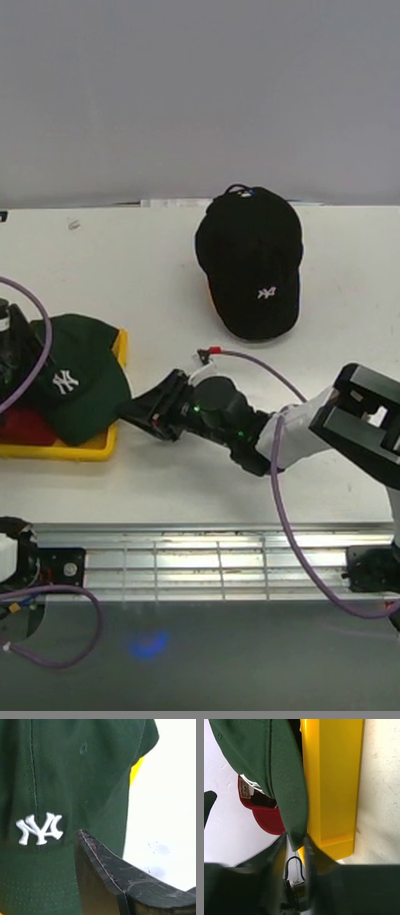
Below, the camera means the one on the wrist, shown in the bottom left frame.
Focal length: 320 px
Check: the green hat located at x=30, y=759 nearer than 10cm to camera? nope
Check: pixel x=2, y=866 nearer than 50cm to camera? yep
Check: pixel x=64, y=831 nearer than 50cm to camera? yep
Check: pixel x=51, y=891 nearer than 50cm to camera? yep
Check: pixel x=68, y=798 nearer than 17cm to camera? nope
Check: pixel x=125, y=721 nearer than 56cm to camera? yep
